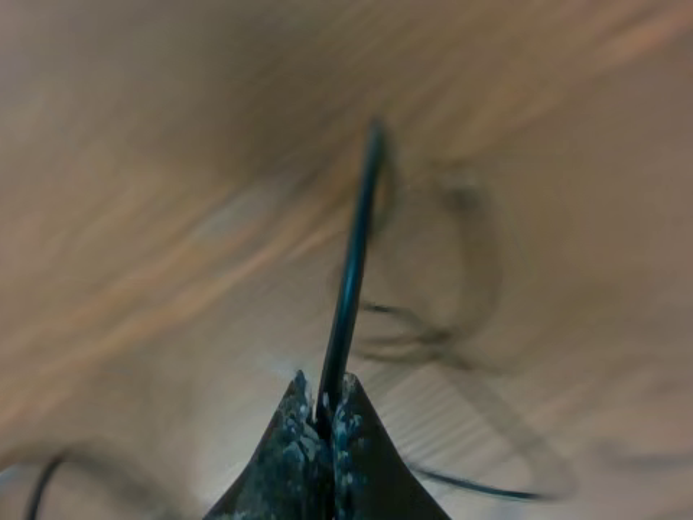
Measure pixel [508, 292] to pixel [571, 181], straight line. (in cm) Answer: 8.2 cm.
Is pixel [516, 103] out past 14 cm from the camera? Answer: Yes.
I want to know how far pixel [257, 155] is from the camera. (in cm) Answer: 30.3 cm.
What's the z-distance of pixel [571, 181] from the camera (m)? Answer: 0.304 m.
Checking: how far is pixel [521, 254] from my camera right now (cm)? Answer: 29.7 cm.
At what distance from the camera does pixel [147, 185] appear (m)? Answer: 0.299 m.
